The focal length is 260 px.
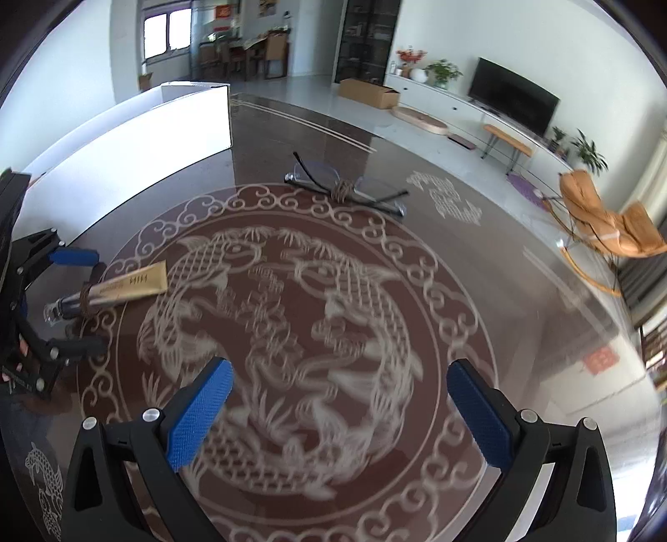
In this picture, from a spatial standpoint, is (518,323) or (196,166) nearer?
(518,323)

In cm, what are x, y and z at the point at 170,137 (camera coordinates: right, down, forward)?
(-20.5, -18.1, 24.3)

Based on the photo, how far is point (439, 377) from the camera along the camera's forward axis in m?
0.162

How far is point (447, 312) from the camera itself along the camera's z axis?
0.647ft

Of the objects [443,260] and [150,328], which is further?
[443,260]

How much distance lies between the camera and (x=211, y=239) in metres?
0.210

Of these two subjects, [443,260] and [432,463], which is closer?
[432,463]

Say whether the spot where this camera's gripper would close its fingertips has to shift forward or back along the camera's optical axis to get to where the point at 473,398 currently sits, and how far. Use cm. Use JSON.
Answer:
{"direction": "back", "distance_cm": 5.0}

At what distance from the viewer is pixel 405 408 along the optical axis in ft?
0.481

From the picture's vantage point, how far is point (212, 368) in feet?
0.302

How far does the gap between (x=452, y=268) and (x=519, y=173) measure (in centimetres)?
229.3

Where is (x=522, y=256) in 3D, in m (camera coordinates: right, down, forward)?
(0.239, -0.031, 0.263)

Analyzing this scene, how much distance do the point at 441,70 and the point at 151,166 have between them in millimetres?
2613

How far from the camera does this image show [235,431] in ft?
0.406

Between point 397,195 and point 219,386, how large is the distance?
0.276 m

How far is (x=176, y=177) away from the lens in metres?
0.266

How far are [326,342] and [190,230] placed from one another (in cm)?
16.2

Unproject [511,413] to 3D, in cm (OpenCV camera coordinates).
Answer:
(5.8, 4.3, 6.2)

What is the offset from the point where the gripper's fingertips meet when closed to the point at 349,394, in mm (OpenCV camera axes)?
(9, 32, 20)

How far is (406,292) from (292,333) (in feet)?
0.315

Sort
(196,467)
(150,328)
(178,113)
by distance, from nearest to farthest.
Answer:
(196,467) → (150,328) → (178,113)

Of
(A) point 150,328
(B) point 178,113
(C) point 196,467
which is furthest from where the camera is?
(B) point 178,113

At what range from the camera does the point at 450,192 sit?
12.59 inches

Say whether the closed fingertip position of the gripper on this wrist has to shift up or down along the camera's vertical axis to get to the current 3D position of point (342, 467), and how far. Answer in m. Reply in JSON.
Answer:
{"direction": "down", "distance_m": 0.069}

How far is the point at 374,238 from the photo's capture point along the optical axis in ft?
0.779

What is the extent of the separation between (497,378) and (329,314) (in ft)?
0.472

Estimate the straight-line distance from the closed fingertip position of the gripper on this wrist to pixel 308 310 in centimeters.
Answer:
5.7
